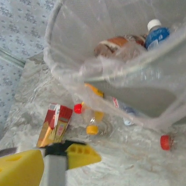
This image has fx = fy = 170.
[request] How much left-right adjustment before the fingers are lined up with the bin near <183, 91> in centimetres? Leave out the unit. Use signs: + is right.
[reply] 6.7
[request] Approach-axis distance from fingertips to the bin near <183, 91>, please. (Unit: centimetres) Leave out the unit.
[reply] 8.9
